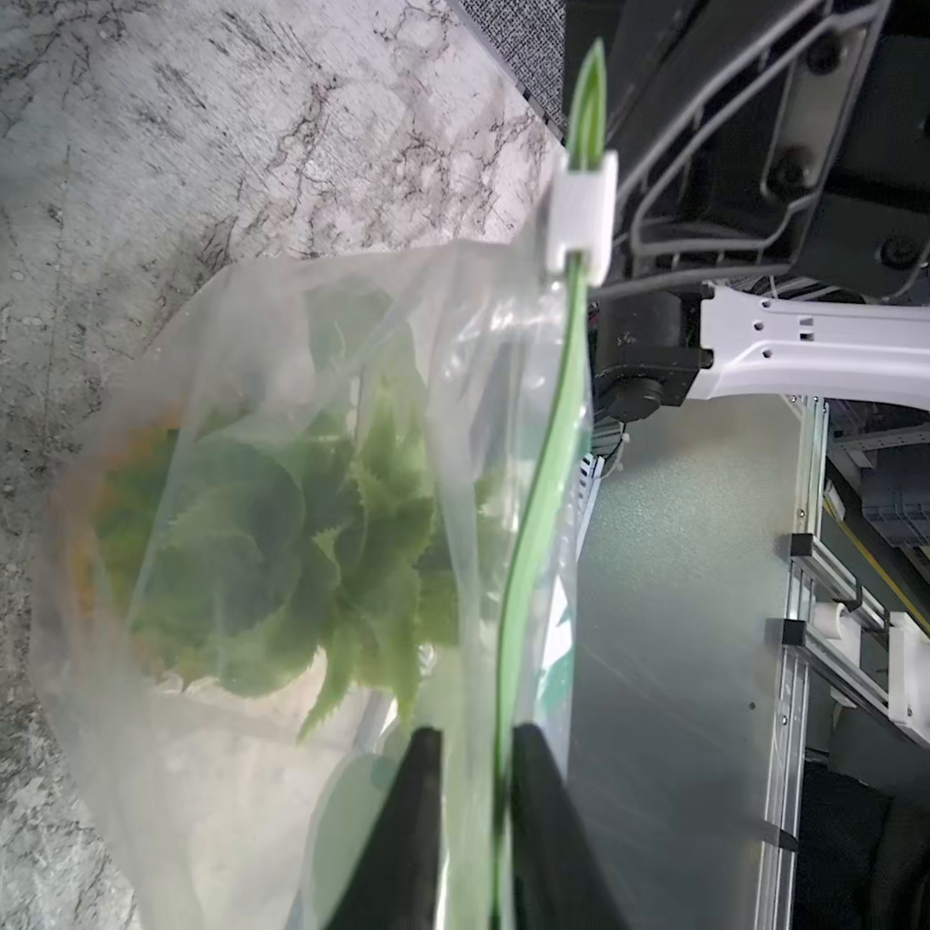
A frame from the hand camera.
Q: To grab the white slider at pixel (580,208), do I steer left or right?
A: right
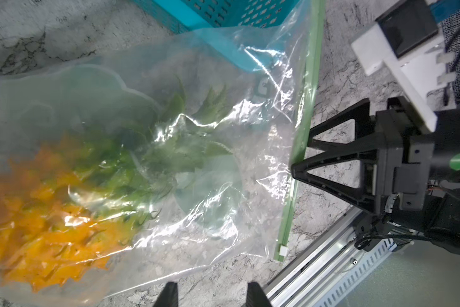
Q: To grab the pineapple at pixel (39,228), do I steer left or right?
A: left
